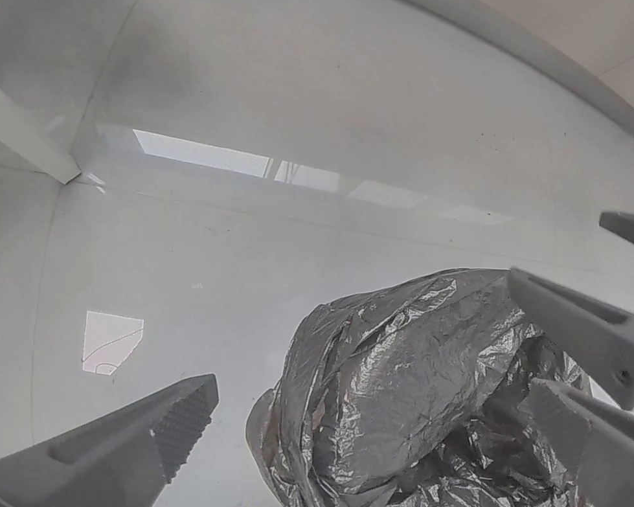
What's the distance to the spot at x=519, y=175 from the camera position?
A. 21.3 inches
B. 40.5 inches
A.
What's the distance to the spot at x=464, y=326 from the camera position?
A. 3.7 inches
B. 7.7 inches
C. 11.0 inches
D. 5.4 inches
B.
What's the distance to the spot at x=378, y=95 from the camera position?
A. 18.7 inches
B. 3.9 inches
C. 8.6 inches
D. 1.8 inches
A.
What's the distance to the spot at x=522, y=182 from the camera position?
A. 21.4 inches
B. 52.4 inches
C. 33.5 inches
A.
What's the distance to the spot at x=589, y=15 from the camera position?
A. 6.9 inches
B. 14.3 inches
B.
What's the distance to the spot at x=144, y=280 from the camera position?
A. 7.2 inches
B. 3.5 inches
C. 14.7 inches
C.
